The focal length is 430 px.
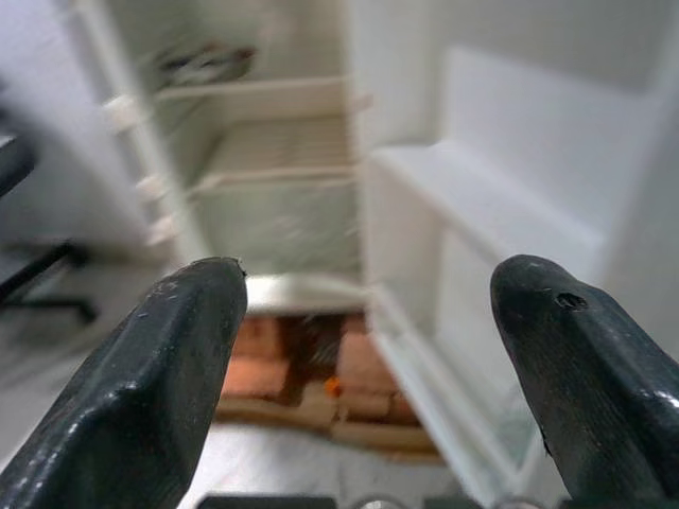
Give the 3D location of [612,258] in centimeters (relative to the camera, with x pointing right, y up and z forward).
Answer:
(13.9, -0.2, 22.0)

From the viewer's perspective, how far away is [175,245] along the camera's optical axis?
2.573ft

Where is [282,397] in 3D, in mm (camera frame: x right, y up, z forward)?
(-125, -303, 909)

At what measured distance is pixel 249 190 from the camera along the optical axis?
2.656ft

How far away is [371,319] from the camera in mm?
704

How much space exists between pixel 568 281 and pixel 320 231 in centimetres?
78.5

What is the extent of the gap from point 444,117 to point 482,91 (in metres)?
0.076

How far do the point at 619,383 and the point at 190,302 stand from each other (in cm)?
6.6

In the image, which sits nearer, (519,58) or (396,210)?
(519,58)

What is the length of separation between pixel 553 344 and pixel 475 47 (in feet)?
1.240

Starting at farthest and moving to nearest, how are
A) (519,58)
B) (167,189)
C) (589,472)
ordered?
(167,189) > (519,58) > (589,472)

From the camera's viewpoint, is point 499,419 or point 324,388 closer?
point 499,419

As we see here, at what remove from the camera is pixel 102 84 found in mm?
600

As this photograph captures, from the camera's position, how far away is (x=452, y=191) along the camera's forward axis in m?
0.414

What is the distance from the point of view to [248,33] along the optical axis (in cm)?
84.2

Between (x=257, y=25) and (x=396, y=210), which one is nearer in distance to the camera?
(x=396, y=210)

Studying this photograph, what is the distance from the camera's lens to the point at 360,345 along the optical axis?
2.739 feet

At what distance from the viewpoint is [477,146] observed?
0.427m

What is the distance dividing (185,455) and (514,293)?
0.070m

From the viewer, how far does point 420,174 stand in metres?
0.452

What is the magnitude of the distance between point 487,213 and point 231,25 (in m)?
0.710

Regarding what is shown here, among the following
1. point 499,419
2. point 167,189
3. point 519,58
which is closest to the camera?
point 519,58

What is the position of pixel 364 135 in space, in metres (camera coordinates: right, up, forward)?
(0.026, 0.139, 0.506)
